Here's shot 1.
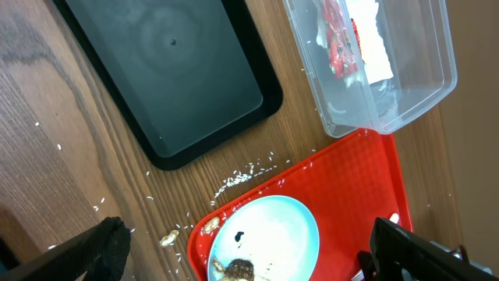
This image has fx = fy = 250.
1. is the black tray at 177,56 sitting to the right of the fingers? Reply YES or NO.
NO.
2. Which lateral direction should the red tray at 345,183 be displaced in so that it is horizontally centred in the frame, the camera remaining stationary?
left
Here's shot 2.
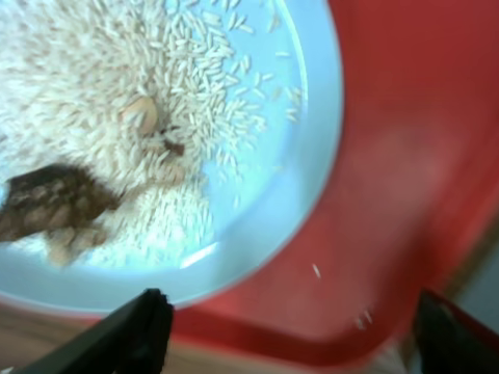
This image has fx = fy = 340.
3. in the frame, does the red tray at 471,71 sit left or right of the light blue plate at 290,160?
right
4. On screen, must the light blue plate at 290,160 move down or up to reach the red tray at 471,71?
up
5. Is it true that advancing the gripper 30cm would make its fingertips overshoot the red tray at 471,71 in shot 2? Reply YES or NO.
YES.
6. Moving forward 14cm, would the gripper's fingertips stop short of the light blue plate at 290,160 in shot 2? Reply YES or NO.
NO.
